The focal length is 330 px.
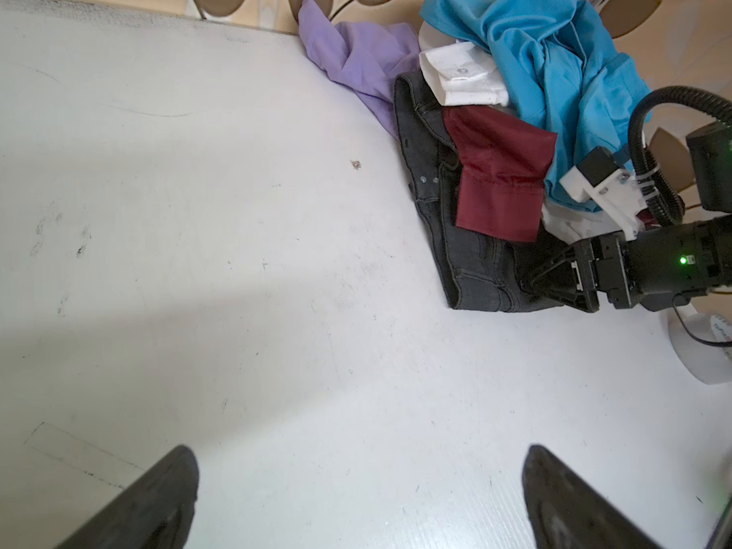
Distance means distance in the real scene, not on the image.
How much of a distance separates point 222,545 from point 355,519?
8.5 cm

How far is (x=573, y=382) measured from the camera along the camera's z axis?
37.0 centimetres

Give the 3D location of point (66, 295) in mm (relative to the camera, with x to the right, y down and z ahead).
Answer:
(-201, 13, 217)

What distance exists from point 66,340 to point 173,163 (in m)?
0.158

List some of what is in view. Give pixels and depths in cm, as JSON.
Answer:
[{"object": "cloth", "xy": [467, 259], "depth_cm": 37.8}]

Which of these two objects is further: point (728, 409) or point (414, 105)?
point (728, 409)

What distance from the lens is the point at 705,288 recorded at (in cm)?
27.6

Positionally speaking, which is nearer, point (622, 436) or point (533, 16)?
point (622, 436)

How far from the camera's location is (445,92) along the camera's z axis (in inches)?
14.52

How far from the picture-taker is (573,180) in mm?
330

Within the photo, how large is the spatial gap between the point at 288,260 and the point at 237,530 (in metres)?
0.186

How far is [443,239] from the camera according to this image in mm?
383

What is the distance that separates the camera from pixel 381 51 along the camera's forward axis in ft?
1.558

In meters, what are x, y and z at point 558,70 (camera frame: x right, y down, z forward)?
(0.227, -0.225, 0.391)

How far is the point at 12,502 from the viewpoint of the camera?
0.552 feet

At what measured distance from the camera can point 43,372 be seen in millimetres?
196

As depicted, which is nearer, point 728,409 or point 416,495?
point 416,495

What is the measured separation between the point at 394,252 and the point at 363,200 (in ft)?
0.220
